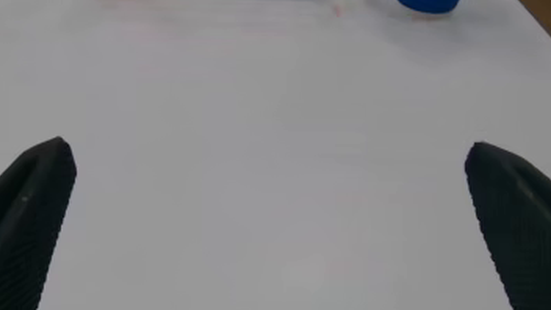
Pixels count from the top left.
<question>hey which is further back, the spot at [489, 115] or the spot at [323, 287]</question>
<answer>The spot at [489, 115]</answer>
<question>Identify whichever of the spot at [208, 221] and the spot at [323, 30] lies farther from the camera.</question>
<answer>The spot at [323, 30]</answer>
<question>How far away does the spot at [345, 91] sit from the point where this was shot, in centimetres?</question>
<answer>40.9 centimetres</answer>
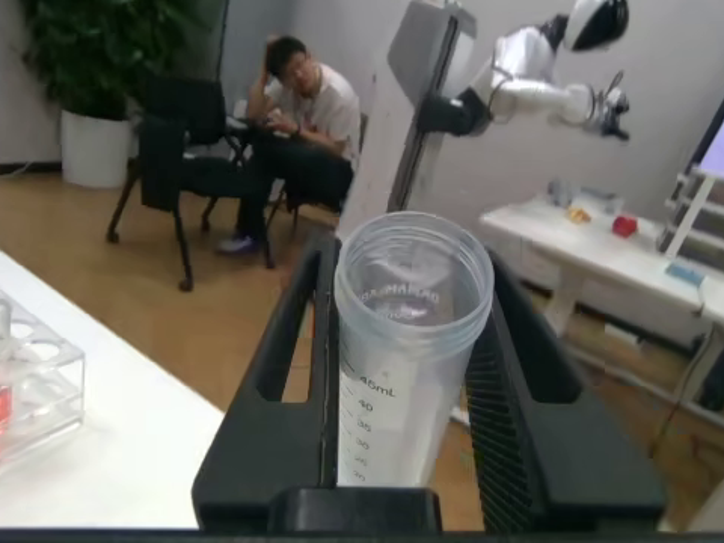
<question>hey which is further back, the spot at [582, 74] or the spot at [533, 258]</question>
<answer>The spot at [533, 258]</answer>
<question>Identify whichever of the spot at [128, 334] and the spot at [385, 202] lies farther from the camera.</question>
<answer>The spot at [385, 202]</answer>
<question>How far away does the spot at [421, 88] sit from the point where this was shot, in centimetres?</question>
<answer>180.7 centimetres</answer>
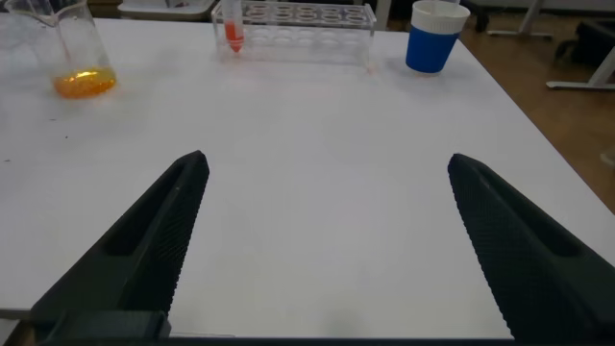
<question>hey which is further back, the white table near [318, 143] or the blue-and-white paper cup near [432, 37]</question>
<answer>The blue-and-white paper cup</answer>
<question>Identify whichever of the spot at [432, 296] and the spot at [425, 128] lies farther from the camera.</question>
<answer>The spot at [425, 128]</answer>
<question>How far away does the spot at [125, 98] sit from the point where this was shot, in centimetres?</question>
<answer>41.4 centimetres</answer>
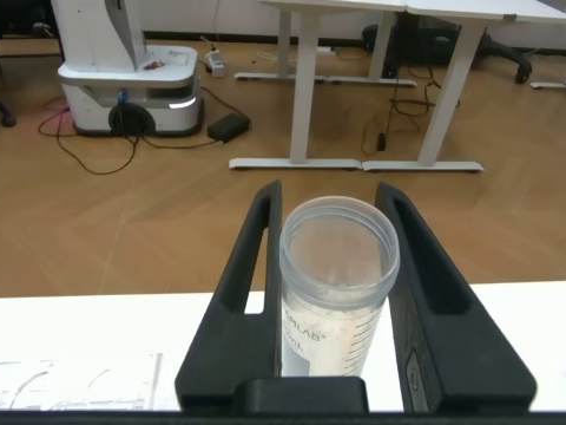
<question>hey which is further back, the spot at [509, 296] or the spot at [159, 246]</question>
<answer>The spot at [159, 246]</answer>
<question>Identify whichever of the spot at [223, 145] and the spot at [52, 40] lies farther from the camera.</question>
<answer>The spot at [52, 40]</answer>
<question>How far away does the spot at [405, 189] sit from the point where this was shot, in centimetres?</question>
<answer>164.0 centimetres</answer>
